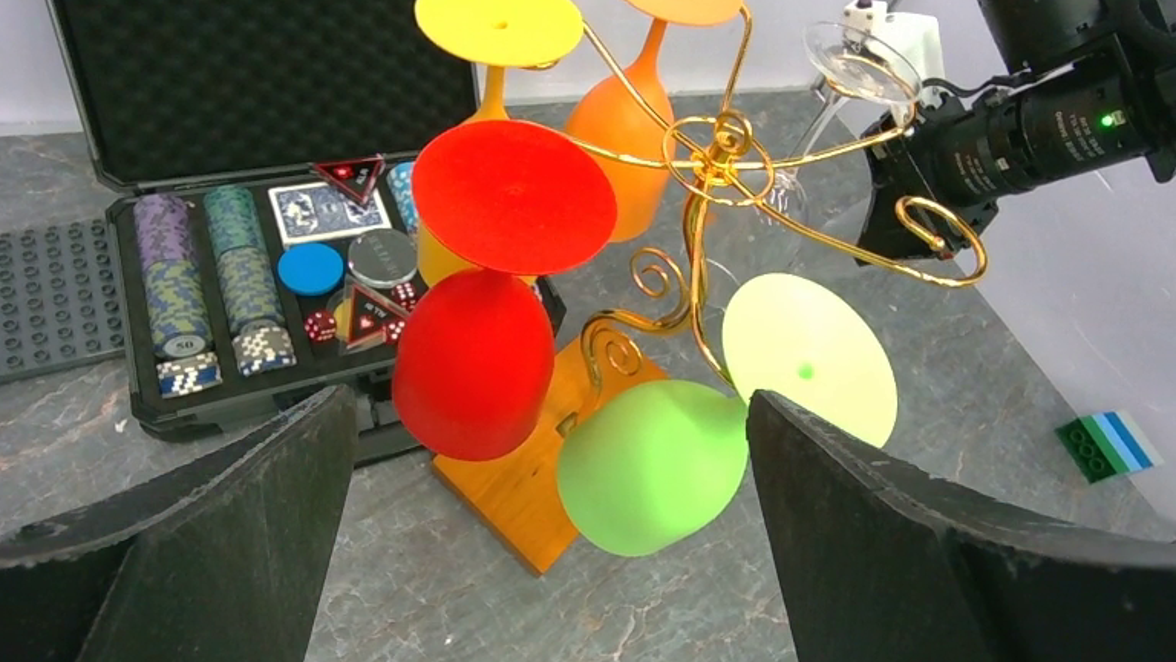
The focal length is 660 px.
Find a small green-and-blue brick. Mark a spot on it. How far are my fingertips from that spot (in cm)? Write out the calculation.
Where the fingertips would meet: pixel (556, 408), depth ≈ 14.9 cm
Small green-and-blue brick: pixel (1106, 446), depth ≈ 68.0 cm
Ahead = object depth - fingertip depth = 68.0 - 14.9 = 53.1 cm
Right of the fingertips ≈ 56.5 cm
Down from the fingertips ≈ 10.7 cm
Straight-line distance = √(ahead² + right² + down²) = √(53.1² + 56.5² + 10.7²) = 78.3 cm
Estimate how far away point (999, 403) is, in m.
0.718
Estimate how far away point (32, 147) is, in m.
0.599
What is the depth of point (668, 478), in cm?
29.8
